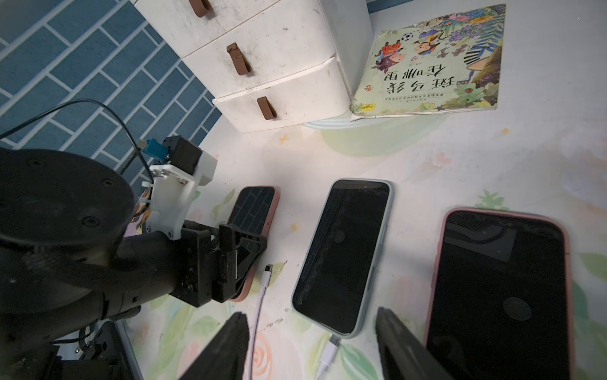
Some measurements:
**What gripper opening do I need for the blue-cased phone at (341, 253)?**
The blue-cased phone at (341, 253) has a width of 7.3cm.

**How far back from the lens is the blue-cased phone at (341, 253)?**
The blue-cased phone at (341, 253) lies at roughly 22.2cm from the camera.

